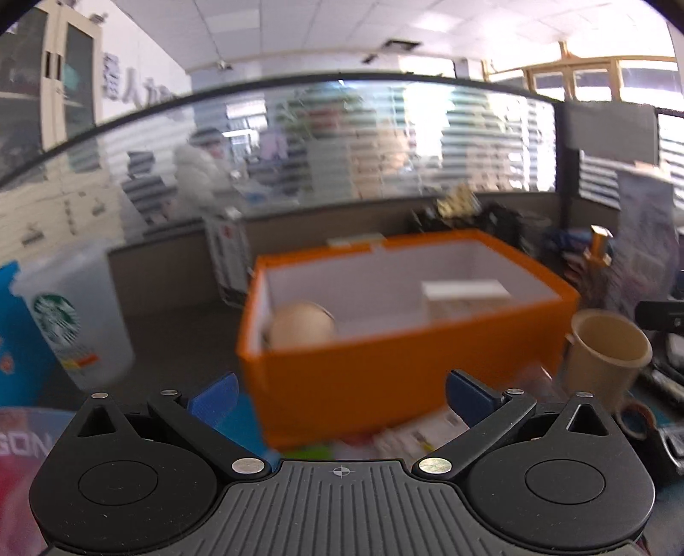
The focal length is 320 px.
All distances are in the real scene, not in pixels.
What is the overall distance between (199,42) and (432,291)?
4132 mm

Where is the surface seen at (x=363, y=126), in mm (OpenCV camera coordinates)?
(31, -264, 452)

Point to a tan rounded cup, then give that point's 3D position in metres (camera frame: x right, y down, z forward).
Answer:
[301,327], at (-0.039, 0.030, 0.292)

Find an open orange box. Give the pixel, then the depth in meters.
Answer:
(385, 367), 0.213 meters

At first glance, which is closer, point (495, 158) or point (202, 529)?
point (202, 529)

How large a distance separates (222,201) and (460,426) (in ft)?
1.420

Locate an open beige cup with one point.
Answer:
(607, 350)

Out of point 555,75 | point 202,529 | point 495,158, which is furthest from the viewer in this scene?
point 555,75

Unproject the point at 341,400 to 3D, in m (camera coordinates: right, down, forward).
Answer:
(-0.001, 0.075, 0.221)

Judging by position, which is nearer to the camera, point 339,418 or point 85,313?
point 339,418

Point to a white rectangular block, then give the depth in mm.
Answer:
(466, 297), 274 mm

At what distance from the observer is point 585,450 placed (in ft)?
0.162

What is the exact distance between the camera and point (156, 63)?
227.9 cm

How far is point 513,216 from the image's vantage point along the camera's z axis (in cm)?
48.8

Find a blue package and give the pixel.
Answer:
[17,338]

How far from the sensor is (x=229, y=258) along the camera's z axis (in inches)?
17.31

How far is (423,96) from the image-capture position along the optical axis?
1.457 ft

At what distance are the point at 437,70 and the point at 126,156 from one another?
567.0cm

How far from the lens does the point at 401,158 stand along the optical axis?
0.485m

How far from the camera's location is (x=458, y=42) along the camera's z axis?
3388 millimetres

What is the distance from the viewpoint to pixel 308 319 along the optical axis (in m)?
0.301

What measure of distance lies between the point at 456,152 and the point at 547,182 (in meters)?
0.249
